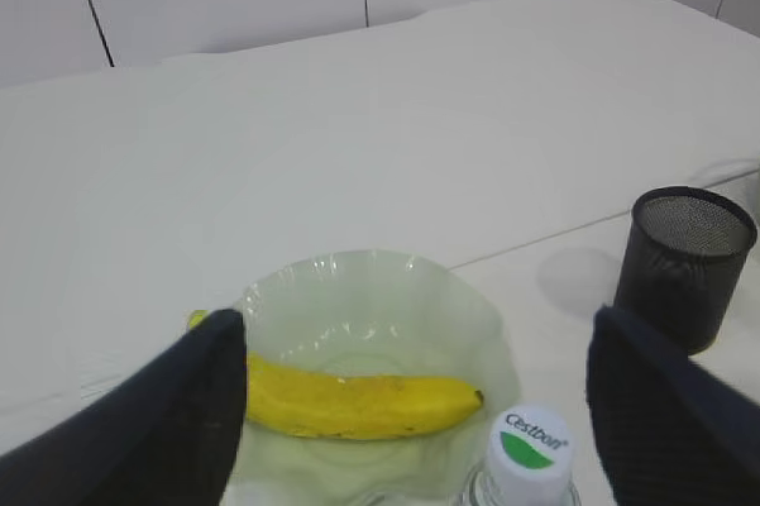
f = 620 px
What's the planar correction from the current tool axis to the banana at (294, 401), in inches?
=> The sideways and vertical offset from the gripper's axis to the banana at (294, 401) is 3.1 inches left and 8.2 inches down.
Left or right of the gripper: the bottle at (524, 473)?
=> The answer is right.
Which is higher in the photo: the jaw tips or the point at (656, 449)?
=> The jaw tips are higher in the photo.
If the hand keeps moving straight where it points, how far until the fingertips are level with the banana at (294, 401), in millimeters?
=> Approximately 234 millimeters.
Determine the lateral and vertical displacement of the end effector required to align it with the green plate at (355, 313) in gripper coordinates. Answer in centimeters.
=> The in-plane displacement from the gripper axis to the green plate at (355, 313) amounts to 4.5 centimeters left and 20.1 centimeters down.
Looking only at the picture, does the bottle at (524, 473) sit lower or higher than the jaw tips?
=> In the picture, the bottle at (524, 473) appears lower than the jaw tips.
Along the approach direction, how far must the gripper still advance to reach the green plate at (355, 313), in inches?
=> 13.0 inches ahead.
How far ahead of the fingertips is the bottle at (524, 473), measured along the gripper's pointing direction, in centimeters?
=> Around 7.1 centimeters to go.
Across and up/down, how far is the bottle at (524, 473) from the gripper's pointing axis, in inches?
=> To line the gripper up with the bottle at (524, 473) in its own frame, it should move 1.5 inches right and 4.0 inches down.
